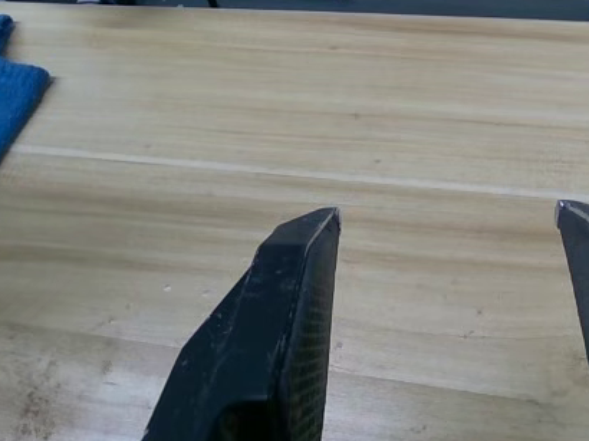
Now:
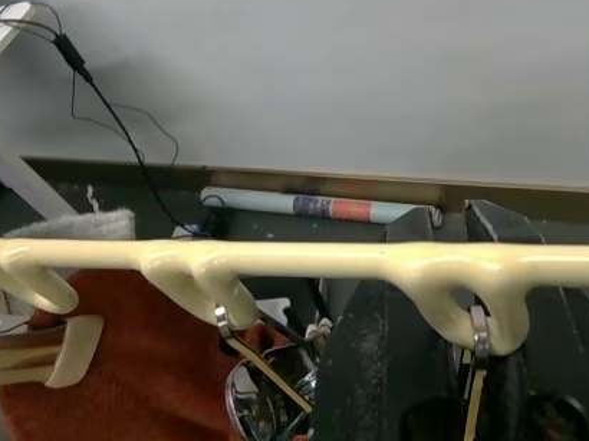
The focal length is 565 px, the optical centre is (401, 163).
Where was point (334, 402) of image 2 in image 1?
on the gripper
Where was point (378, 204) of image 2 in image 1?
out of view
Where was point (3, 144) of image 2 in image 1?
out of view
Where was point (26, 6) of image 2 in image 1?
out of view
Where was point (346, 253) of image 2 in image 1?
moved
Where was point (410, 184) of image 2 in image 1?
out of view
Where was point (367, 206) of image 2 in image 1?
out of view
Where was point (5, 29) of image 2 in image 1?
out of view
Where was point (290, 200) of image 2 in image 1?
out of view
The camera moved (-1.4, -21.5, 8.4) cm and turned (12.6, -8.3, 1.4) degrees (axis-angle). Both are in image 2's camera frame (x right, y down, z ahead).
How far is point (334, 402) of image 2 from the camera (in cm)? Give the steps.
In image 1: it moves with the camera, so can't triangulate
Depth by eye ≈ 6.1 cm
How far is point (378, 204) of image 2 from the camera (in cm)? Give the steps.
In image 1: out of view, so can't triangulate
Depth by eye ≈ 116.6 cm
